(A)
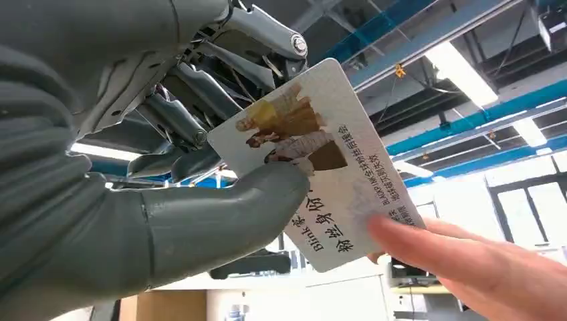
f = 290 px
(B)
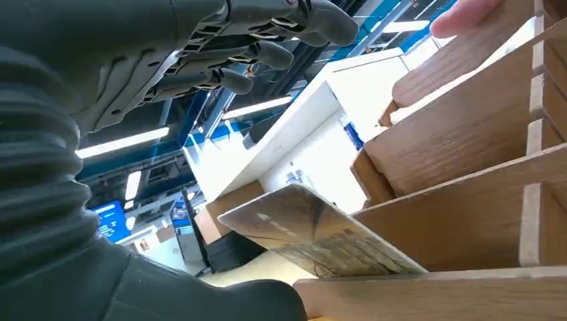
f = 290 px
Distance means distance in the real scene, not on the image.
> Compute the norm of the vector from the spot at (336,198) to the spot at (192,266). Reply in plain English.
It comes to 88.7 cm.
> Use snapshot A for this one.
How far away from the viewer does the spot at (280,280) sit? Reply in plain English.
43.7 cm or so.
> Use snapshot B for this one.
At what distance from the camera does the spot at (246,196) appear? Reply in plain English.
About 98.0 cm.
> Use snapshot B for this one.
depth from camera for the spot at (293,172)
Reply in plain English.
84.1 cm, roughly.
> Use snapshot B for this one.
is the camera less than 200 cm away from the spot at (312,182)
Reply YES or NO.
YES
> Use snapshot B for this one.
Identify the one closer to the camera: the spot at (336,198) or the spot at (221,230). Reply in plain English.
The spot at (336,198), I think.
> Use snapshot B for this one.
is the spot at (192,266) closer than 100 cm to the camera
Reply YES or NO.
NO
